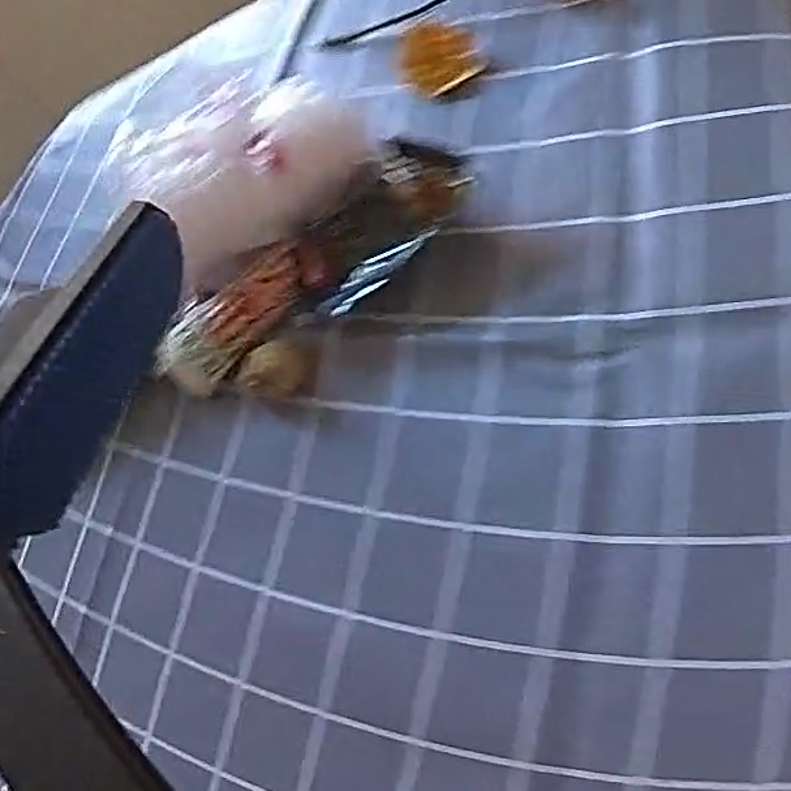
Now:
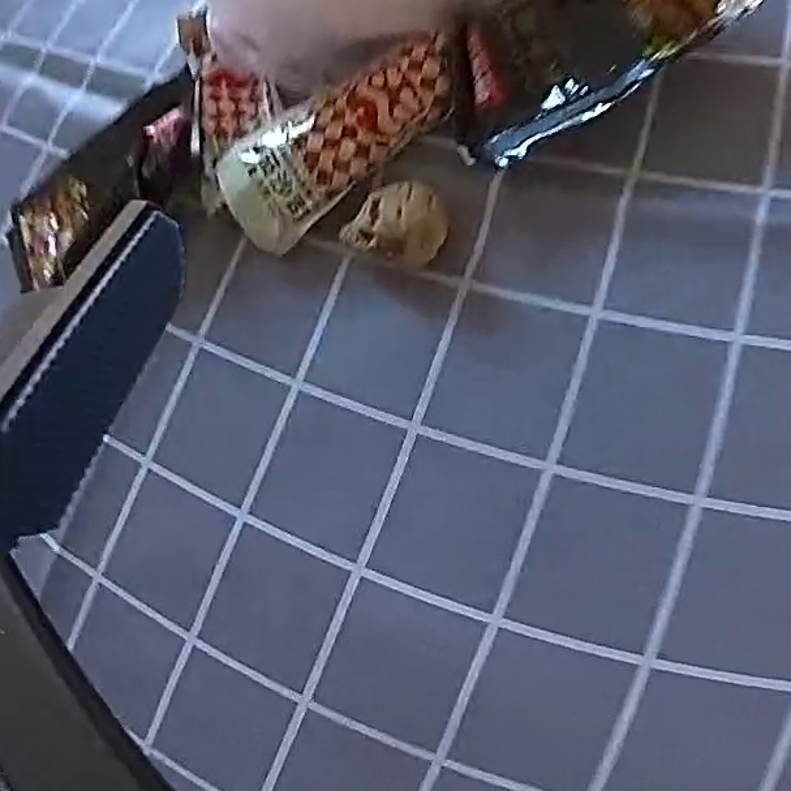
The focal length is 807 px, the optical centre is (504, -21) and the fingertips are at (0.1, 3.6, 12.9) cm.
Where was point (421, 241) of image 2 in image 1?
[283, 377]
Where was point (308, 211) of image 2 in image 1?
[219, 367]
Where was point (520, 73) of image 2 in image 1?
[342, 259]
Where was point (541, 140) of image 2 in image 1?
[353, 303]
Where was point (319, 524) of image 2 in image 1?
[240, 564]
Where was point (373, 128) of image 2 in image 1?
[254, 308]
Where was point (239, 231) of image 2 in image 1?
[178, 388]
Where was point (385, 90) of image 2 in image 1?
[259, 282]
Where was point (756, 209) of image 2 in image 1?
[496, 332]
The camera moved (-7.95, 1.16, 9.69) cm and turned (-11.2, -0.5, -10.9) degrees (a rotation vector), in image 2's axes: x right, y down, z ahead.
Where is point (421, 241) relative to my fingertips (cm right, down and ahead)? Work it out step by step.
Match in image 1: (283, 377)
Lens distortion: too large to triangulate
Estimated depth ≈ 18.9 cm
Right of the camera ≈ -2.0 cm
Down from the camera ≈ 6.4 cm
Offset = (right, down, depth) - fingertips = (-2.0, 6.4, 18.9) - (0.1, 3.6, 12.9) = (-2.1, 2.8, 6.0) cm
Between the fingers? no
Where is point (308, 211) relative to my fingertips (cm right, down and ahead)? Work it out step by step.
Match in image 1: (219, 367)
Lens distortion: too large to triangulate
Estimated depth ≈ 20.0 cm
Right of the camera ≈ -5.1 cm
Down from the camera ≈ 6.1 cm
Offset = (right, down, depth) - fingertips = (-5.1, 6.1, 20.0) - (0.1, 3.6, 12.9) = (-5.2, 2.5, 7.1) cm
Between the fingers? no
